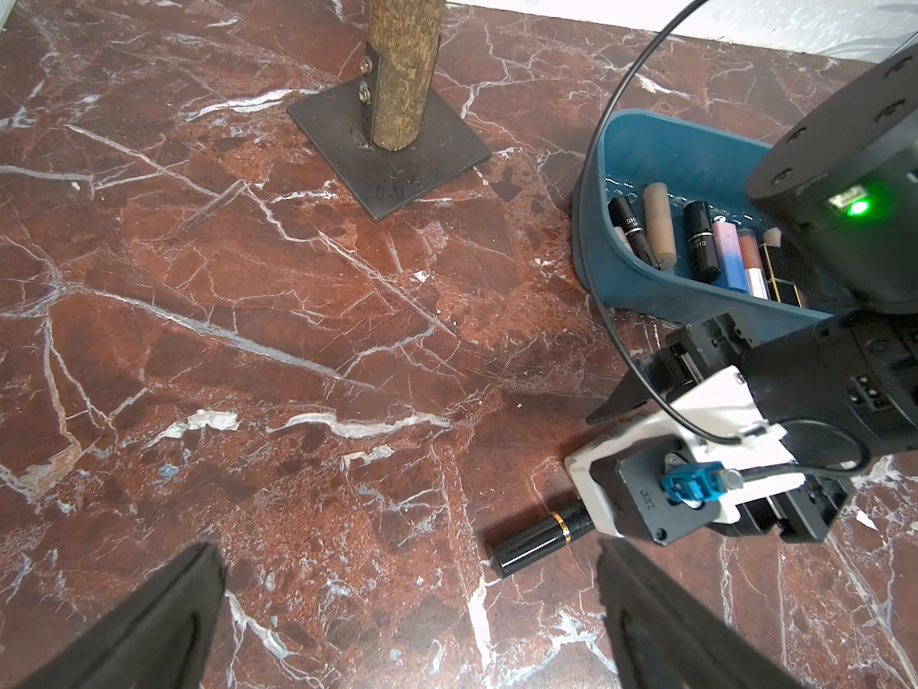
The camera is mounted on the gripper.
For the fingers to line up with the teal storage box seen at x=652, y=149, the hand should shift 23cm to the right.
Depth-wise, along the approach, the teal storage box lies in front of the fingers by 33cm.
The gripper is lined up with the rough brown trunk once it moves 0cm to the left and 15cm up.
